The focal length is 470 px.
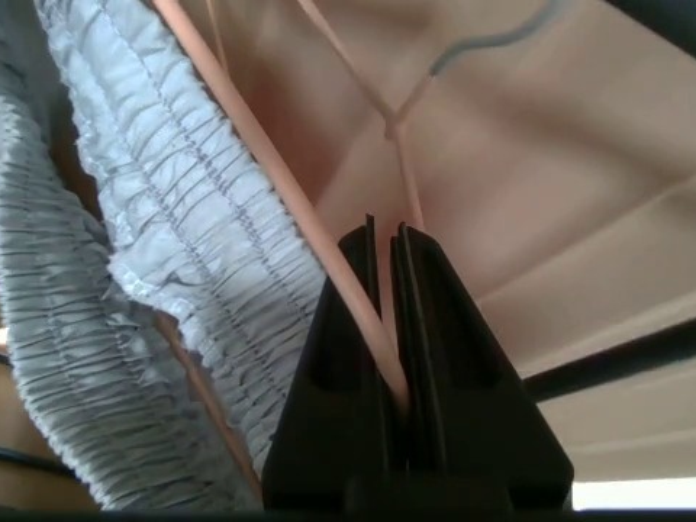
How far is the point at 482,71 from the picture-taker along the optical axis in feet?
1.191

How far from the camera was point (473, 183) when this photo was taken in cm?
47.6

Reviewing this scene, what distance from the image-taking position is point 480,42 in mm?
345

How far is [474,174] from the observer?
462mm

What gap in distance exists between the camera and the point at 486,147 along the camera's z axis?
428 mm

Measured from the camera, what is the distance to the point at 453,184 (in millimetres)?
485

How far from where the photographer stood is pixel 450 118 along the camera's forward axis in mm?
414

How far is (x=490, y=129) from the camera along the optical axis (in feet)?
1.344

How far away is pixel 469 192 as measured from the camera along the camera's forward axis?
488mm
